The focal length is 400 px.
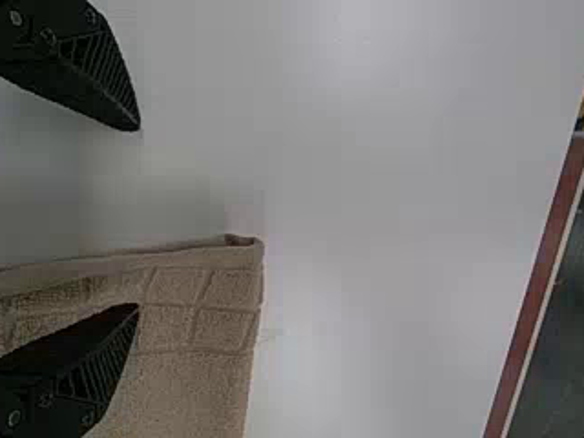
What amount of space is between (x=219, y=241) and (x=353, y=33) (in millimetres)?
149

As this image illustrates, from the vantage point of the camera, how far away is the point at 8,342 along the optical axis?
177mm

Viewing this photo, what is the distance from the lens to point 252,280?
0.731 feet

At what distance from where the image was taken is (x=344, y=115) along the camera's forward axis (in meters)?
0.253

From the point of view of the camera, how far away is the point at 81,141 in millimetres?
173

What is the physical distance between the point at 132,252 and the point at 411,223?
217mm

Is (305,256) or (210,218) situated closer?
(210,218)

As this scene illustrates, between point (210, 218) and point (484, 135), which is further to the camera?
point (484, 135)

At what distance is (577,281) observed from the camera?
120.48 inches

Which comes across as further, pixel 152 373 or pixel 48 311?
pixel 152 373

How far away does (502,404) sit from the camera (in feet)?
9.341

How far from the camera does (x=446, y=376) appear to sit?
42.5 cm

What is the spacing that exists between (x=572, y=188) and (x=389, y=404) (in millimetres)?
2825

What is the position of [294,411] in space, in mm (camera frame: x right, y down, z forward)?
(2, 147, 301)

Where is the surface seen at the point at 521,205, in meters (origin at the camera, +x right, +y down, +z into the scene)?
(0.245, -0.015, 0.422)

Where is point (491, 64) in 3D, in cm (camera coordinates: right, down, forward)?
(16.6, -12.9, 32.7)

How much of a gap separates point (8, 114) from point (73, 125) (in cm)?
2.4

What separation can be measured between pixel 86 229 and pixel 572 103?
488 millimetres

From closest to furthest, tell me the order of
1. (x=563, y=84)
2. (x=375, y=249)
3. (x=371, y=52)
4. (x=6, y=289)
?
(x=6, y=289), (x=371, y=52), (x=375, y=249), (x=563, y=84)

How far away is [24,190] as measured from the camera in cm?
16.6

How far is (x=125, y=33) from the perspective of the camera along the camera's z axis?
171 mm

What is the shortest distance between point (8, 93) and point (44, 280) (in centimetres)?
8.1

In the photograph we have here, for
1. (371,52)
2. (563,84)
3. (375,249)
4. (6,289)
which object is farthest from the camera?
(563,84)
